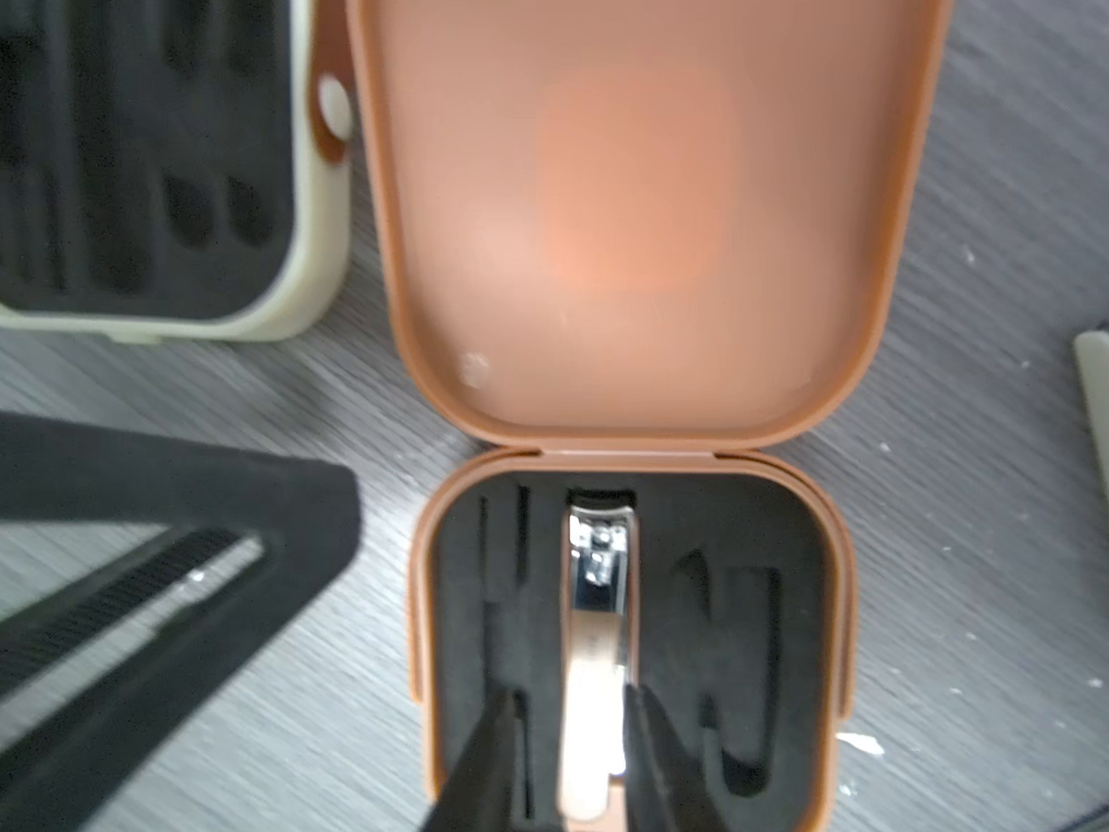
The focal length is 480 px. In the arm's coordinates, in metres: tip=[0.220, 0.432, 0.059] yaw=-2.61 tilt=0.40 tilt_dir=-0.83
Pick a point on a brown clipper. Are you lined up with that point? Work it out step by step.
Brown clipper: at (597, 633)
Where the gripper would land: (598, 656)
Error right in the picture ≈ -0.001 m
Error up in the picture ≈ 0.005 m
Picture right, in the arm's axes = (cos(yaw), sin(yaw)) = (cos(-2.61), sin(-2.61)) = (-0.862, -0.507)
Picture up, in the arm's axes = (-sin(yaw), cos(yaw)) = (0.507, -0.862)
Move = error right · picture right + error up · picture up = -0.001 · (-0.862, -0.507) + 0.005 · (0.507, -0.862) = (0.003, -0.004) m
Target = tip + move = (0.220, 0.432) + (0.003, -0.004) = (0.223, 0.428) m
Length of the move = √(0.003² + (-0.004)²) = 0.005 m
Lined up (within 0.02 m)? 0.005 < 0.02, so yes
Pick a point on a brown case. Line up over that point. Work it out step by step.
Brown case: at (836, 596)
Where the gripper would land: (598, 656)
Error right in the picture ≈ 0.054 m
Error up in the picture ≈ 0.015 m
Picture right, in the arm's axes = (cos(yaw), sin(yaw)) = (cos(-2.61), sin(-2.61)) = (-0.862, -0.507)
Picture up, in the arm's axes = (-sin(yaw), cos(yaw)) = (0.507, -0.862)
Move = error right · picture right + error up · picture up = 0.054 · (-0.862, -0.507) + 0.015 · (0.507, -0.862) = (-0.039, -0.040) m
Target = tip + move = (0.220, 0.432) + (-0.039, -0.040) = (0.181, 0.392) m
Length of the move = √((-0.039)² + (-0.040)²) = 0.056 m
Lined up before moving (within 0.02 m)? 0.056 ≥ 0.02, so no
